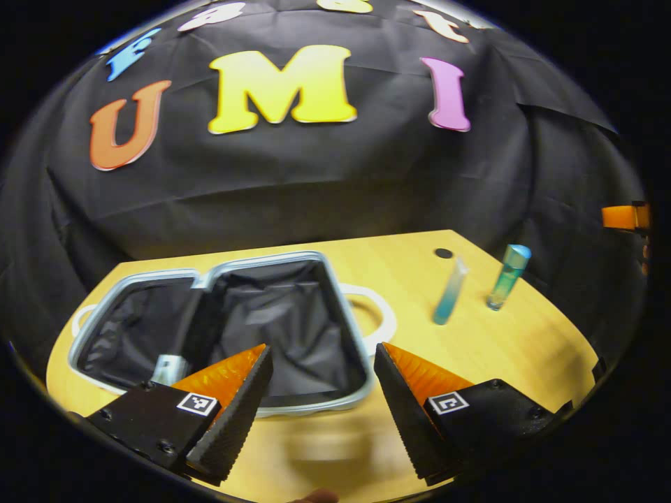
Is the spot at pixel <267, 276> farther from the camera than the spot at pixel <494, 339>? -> Yes.
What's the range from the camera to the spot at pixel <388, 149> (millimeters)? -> About 475 mm.
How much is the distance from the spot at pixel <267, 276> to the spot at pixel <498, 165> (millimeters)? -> About 757 mm.
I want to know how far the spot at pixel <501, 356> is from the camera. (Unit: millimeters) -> About 227 mm.
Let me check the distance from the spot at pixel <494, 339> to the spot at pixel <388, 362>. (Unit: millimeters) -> About 282 mm.
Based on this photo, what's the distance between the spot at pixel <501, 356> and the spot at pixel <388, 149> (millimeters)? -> About 533 mm.
